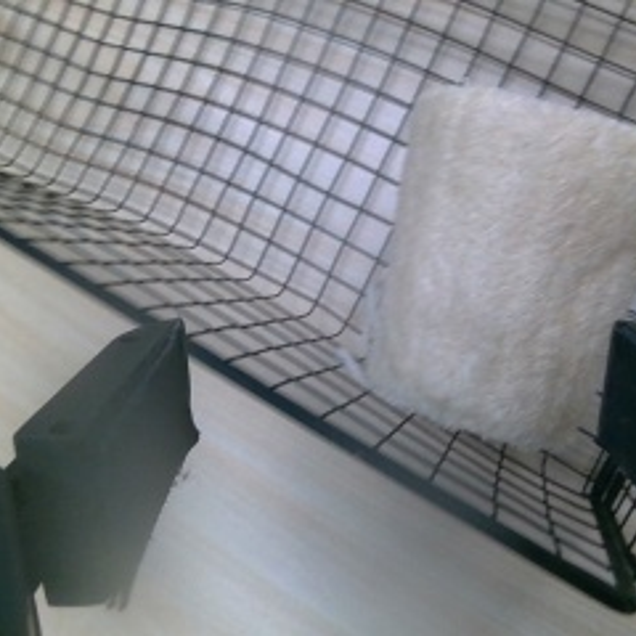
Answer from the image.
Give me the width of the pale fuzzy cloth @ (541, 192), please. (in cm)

5 cm, roughly.

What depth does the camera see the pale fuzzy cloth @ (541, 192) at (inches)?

The pale fuzzy cloth @ (541, 192) sits about 5 in away.

